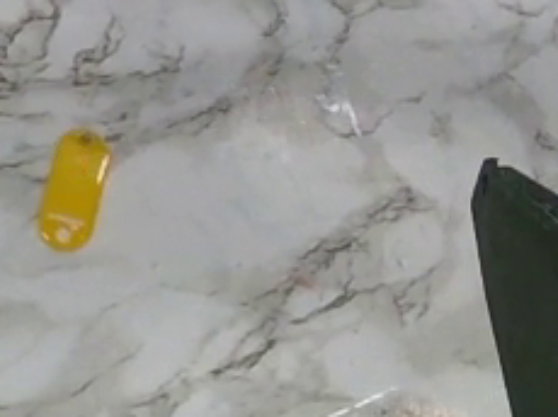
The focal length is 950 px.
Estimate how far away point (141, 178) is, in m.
0.386
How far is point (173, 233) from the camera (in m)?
0.383
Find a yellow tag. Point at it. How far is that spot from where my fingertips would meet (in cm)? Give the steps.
Where the fingertips would meet: pixel (203, 189), depth ≈ 14.9 cm
Yellow tag: pixel (73, 190), depth ≈ 37.1 cm
Forward = object depth - fingertip depth = 37.1 - 14.9 = 22.2 cm
Right of the fingertips ≈ -6.0 cm
Down from the fingertips ≈ 2.8 cm
Total distance = sqrt(forward^2 + right^2 + down^2) = sqrt(22.2^2 + (-6.0)^2 + 2.8^2) = 23.2 cm
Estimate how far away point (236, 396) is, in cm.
37.3
